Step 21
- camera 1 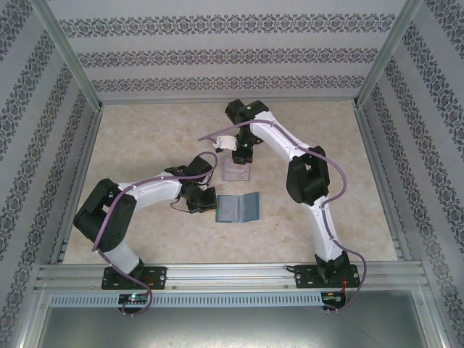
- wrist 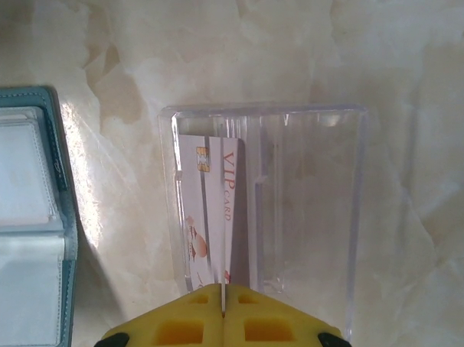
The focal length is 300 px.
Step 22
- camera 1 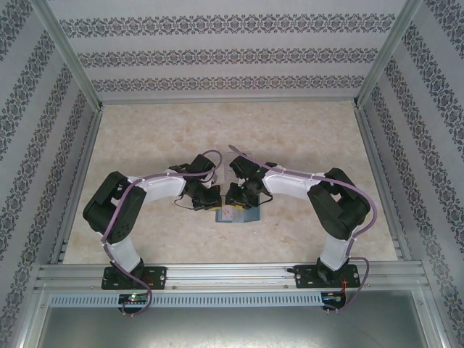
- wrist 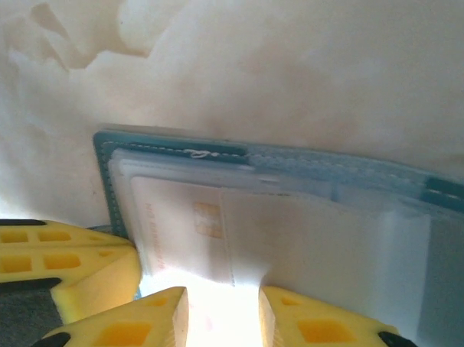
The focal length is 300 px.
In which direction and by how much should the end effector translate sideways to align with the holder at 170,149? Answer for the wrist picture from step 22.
Left by 17 millimetres
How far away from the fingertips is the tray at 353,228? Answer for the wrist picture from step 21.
108 millimetres
